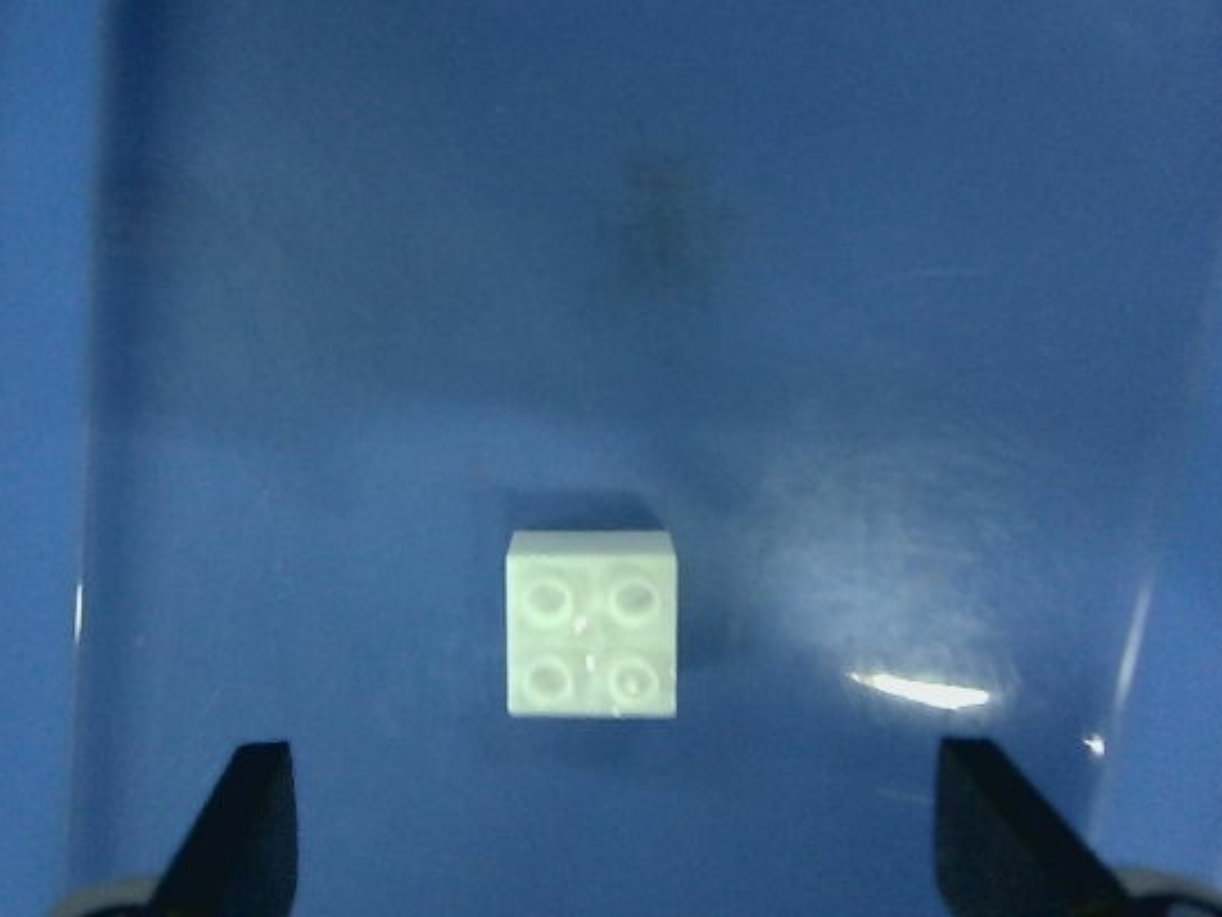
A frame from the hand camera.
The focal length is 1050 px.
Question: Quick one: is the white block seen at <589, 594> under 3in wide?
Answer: yes

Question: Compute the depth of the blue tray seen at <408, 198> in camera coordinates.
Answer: 20.4cm

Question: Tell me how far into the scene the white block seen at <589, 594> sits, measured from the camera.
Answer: 19.3cm

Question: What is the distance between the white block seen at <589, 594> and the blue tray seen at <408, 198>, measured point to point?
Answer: 8.3cm

